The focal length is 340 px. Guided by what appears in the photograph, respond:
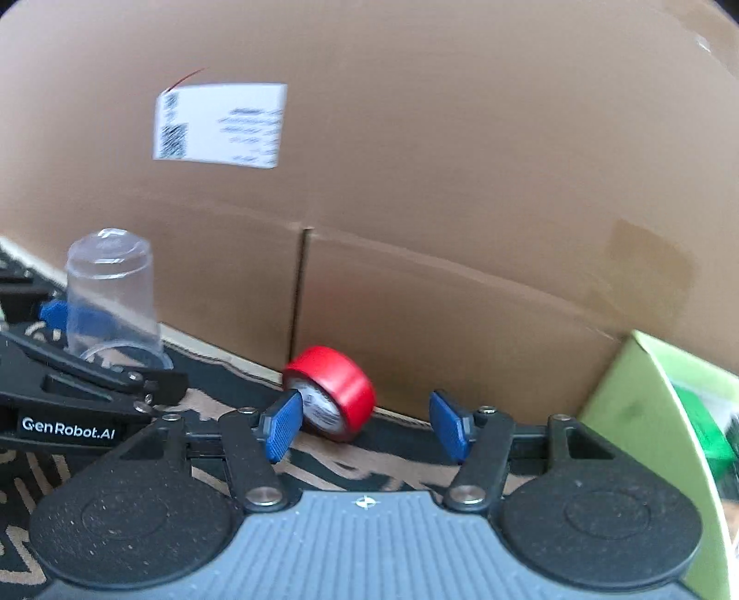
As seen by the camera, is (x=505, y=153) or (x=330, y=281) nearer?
(x=505, y=153)

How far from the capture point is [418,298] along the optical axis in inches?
7.57

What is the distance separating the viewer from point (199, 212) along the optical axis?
195 mm

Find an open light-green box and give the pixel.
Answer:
(647,416)

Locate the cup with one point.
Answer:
(111, 296)

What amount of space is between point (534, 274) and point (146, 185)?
252 mm

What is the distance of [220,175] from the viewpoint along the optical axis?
0.594 feet

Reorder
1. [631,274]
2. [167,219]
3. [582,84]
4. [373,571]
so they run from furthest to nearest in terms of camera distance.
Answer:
[167,219] → [631,274] → [582,84] → [373,571]

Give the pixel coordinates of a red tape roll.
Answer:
(330,393)

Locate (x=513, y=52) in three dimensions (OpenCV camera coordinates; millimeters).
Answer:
(72, -128, 121)

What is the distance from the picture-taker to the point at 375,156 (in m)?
0.161

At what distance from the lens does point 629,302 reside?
0.162 metres

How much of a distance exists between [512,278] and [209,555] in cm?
17.9

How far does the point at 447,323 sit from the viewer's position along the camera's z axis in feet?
0.638

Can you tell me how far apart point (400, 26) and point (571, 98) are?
91 mm

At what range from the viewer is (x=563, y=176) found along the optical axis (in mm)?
144

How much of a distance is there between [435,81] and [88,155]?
10.36 inches

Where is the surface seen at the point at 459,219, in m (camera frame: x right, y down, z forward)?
(0.048, -0.050, 0.168)

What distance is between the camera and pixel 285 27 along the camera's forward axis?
0.133 meters

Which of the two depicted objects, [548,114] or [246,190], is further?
[246,190]
